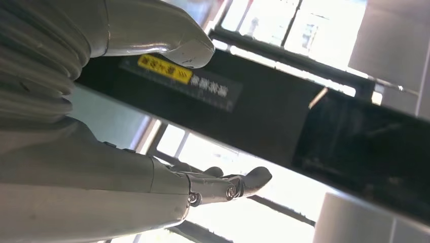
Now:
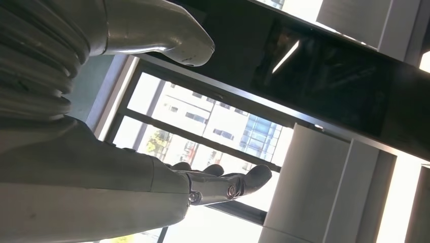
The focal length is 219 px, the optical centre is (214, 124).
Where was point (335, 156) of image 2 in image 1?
[381, 211]
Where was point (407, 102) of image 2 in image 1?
out of view
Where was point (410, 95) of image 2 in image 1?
out of view
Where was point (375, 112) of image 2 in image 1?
out of view
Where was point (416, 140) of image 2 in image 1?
out of view
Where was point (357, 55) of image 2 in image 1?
[419, 128]
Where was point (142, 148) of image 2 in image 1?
hidden
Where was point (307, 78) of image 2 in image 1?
[359, 153]
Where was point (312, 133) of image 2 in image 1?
hidden
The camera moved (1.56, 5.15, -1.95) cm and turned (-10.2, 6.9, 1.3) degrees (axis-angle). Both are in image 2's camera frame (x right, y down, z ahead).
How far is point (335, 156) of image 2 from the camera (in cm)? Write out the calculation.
Same point in image 1: (381, 211)
Lens distortion: small
Corrected for the turn = (381, 211) rotated by (10.2, -6.9, -1.3) degrees = (337, 161)
Parallax in y = 161 - 156 = 5 px, too small to triangulate
Depth by eye ≈ 206.7 cm
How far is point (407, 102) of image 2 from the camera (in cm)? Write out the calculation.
Same point in image 1: out of view, so can't triangulate
Depth by eye ≈ 33.4 cm
